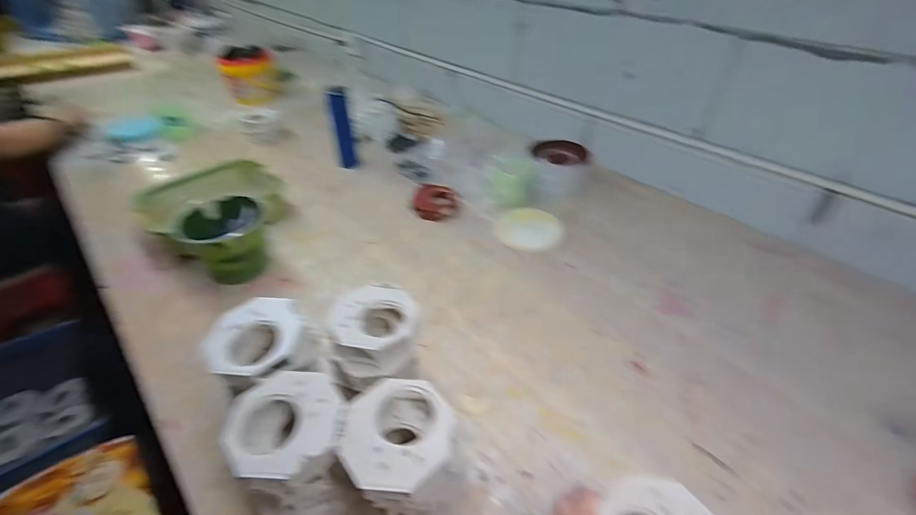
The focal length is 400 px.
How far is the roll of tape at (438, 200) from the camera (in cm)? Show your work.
Edge pixels: (411, 202), (459, 202)
Actual size: about 12.4 cm
Size in pixels = 459 - 411 = 48 px
Depth = focal length * actual size / size in pixels = 400 * 12.4 / 48 = 103.3 cm
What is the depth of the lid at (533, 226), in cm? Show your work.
Edge pixels: (493, 226), (565, 234)
Actual size: about 17.0 cm
Size in pixels = sqrt((565 - 493)^2 + (234 - 226)^2) = 72 px
Depth = focal length * actual size / size in pixels = 400 * 17.0 / 72 = 94.4 cm
